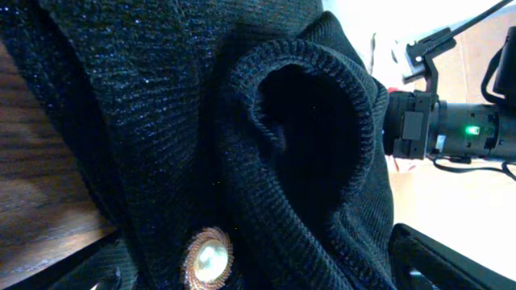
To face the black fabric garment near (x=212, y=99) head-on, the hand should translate 1.7 cm left and 4.5 cm up.
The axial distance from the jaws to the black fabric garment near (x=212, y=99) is 2.4 cm.
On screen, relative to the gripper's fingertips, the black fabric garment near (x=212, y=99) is higher.
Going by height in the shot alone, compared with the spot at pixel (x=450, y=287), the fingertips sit higher.
